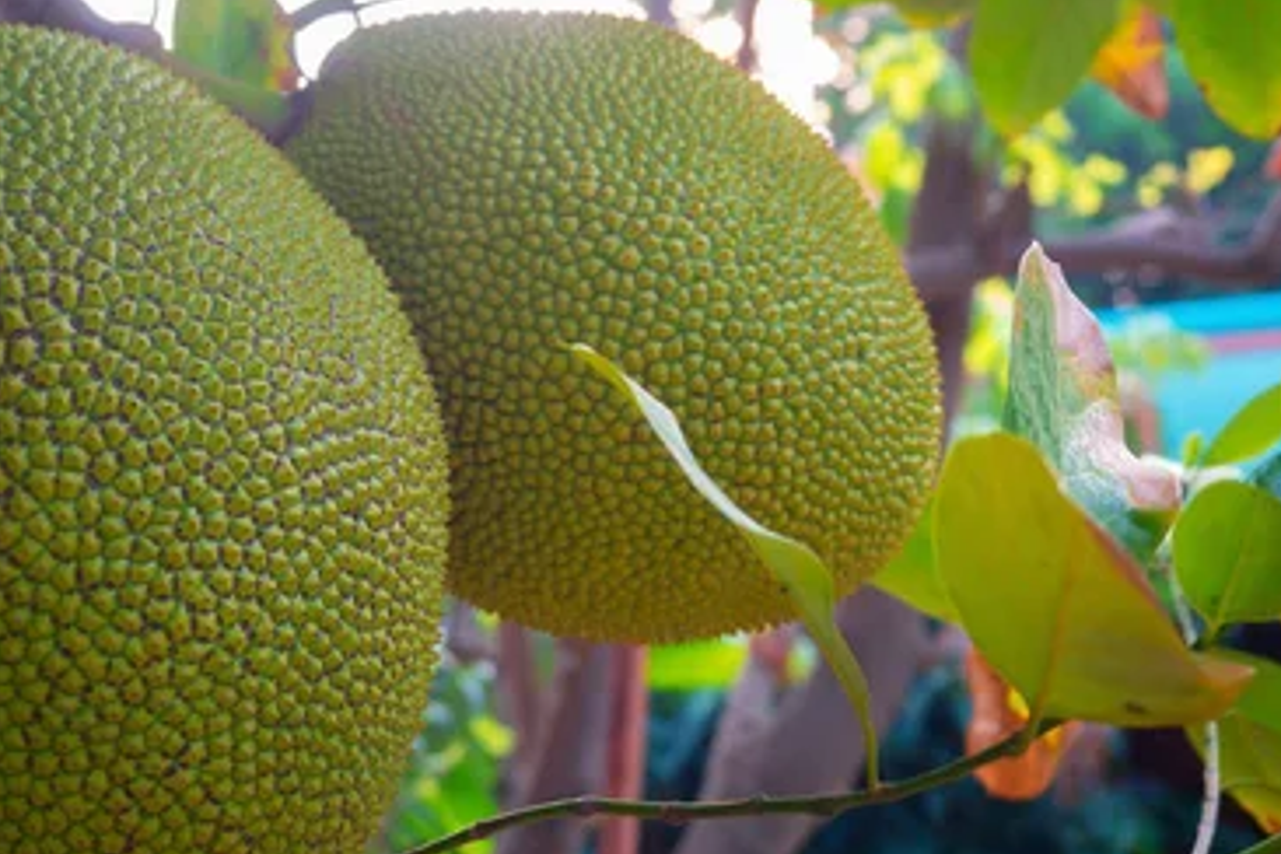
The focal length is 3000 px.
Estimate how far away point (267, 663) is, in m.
1.02
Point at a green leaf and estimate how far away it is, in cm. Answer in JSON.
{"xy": [764, 544], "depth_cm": 88.9}
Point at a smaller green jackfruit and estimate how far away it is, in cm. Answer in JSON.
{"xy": [638, 281], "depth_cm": 120.6}
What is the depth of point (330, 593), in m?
1.04
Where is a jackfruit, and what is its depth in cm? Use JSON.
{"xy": [12, 509], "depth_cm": 99.5}
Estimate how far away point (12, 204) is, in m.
1.04
